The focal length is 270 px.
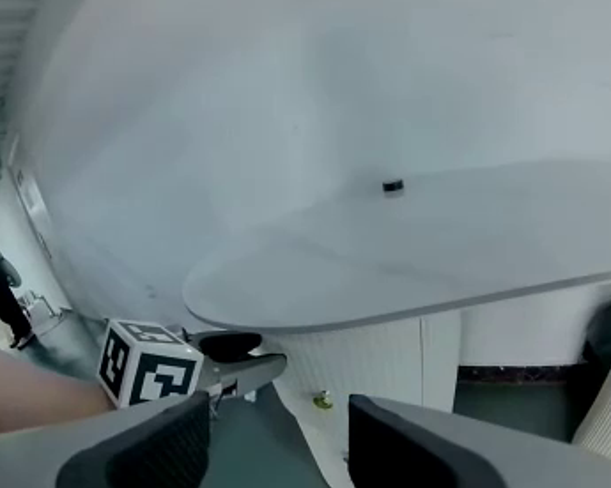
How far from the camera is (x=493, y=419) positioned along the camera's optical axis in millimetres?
696

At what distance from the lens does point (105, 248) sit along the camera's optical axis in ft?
5.05

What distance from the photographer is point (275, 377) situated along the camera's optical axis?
29.6 cm

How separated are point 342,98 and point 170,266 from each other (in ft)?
3.67

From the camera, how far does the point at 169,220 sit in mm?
1150

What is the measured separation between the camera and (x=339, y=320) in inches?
9.11

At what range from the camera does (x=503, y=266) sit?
23.5 cm

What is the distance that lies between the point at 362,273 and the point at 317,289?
5.4 centimetres

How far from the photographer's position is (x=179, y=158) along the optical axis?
98.1cm

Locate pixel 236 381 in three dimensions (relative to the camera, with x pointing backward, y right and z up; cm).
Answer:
(-25.0, -7.0, -14.3)

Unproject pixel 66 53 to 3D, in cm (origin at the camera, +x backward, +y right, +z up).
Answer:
(-99.6, -131.3, 112.8)

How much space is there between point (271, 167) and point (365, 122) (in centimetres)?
32.2

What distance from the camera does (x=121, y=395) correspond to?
17.1 cm

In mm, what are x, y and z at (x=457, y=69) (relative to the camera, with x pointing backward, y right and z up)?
(-557, 377, 424)

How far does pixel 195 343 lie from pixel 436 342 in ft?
1.09

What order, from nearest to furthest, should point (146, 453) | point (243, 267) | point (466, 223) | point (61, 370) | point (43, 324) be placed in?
point (146, 453) < point (466, 223) < point (243, 267) < point (61, 370) < point (43, 324)

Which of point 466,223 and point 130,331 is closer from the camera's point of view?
point 130,331

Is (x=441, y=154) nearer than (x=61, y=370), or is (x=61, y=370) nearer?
(x=441, y=154)

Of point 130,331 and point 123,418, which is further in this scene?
point 130,331

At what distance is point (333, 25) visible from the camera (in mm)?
615

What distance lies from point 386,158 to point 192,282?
0.58 m

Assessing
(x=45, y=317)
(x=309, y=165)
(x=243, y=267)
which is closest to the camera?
(x=243, y=267)

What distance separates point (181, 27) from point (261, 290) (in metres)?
1.01
